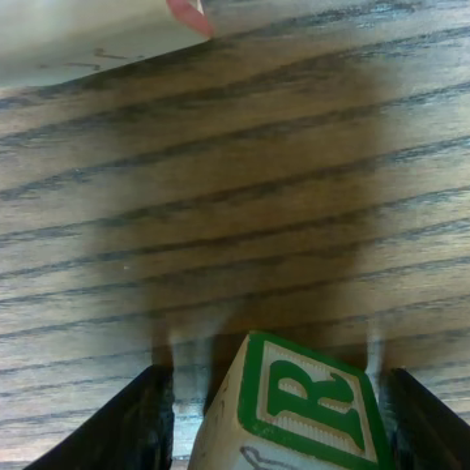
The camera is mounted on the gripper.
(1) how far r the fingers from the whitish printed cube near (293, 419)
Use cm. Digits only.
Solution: 2.2
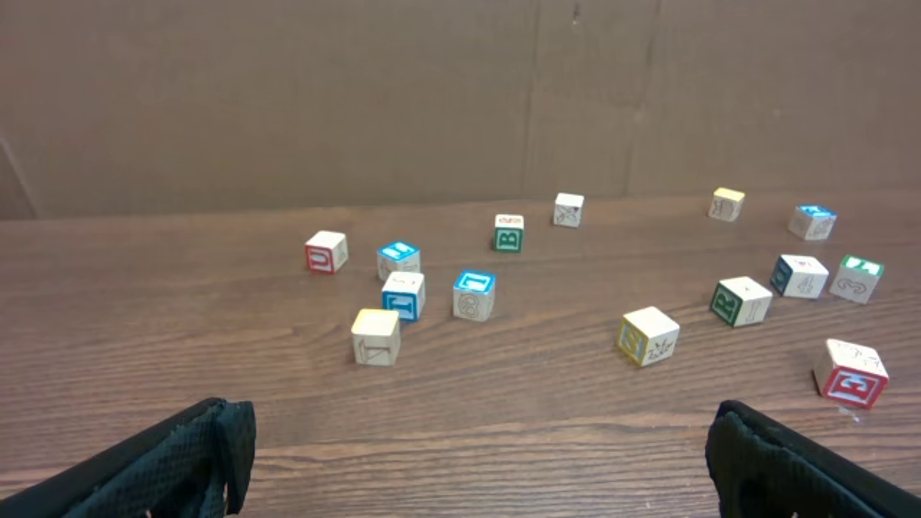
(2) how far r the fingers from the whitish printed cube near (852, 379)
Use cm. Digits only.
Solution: 34.9
